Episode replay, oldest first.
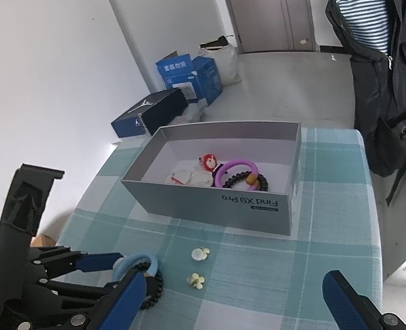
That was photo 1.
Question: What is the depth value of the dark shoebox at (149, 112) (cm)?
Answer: 103.5

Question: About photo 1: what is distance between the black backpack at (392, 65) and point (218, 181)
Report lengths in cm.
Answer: 33.8

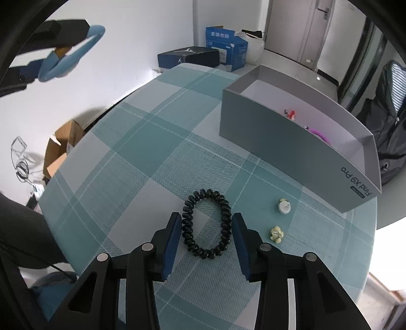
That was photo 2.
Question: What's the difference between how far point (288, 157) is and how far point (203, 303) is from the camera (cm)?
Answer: 3.6

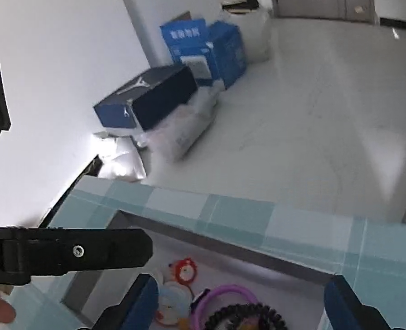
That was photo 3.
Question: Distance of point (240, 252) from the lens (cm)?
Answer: 17.6

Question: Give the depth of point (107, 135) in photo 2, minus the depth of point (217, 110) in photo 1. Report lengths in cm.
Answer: -118.4

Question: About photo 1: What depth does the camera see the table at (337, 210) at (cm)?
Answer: 18.9

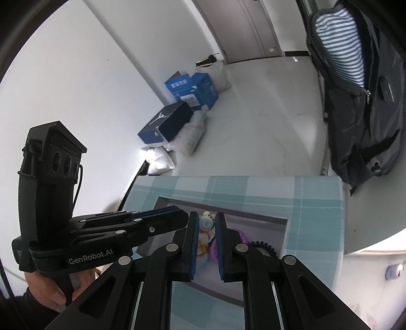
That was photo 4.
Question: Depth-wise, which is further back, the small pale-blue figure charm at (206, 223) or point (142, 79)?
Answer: point (142, 79)

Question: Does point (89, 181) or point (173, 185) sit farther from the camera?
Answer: point (89, 181)

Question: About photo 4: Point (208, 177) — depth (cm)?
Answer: 28.4

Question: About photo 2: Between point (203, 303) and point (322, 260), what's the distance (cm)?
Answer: 12.2

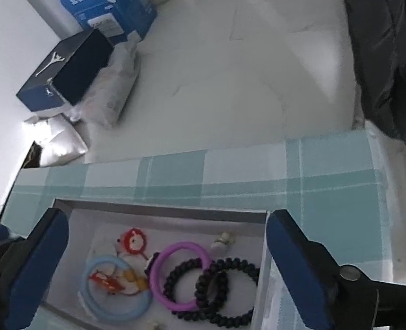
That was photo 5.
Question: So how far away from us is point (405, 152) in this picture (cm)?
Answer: 54.8

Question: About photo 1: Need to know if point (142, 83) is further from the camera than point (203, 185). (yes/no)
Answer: yes

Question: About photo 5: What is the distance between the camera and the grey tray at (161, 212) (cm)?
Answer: 19.9

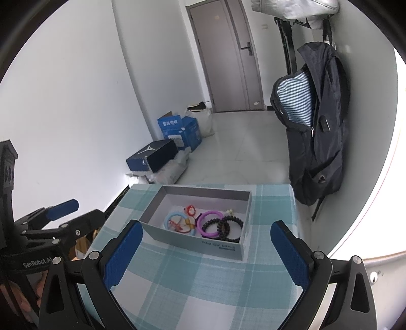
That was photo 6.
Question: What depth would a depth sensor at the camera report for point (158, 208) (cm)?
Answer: 30.5

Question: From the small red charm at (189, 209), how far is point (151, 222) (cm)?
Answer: 8.0

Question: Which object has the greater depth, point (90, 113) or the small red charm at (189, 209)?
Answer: point (90, 113)

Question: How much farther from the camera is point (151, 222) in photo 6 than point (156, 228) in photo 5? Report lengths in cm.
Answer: 4.8

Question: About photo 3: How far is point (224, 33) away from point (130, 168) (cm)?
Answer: 74.9

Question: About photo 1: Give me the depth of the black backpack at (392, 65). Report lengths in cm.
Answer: 23.8

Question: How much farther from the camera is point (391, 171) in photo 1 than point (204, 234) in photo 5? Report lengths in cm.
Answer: 11.6

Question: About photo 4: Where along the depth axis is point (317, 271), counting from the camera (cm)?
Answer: 12.9

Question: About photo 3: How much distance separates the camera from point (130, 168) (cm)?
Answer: 103.2

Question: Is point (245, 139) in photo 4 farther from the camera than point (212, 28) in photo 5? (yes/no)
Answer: no

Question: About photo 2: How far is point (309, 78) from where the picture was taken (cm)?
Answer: 124.1

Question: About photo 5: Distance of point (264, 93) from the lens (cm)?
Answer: 84.9

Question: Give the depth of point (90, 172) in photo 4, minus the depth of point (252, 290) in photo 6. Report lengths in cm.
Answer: 61.7

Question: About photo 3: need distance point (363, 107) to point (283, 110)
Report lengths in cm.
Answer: 33.6

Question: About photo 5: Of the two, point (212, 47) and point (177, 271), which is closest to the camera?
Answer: point (177, 271)

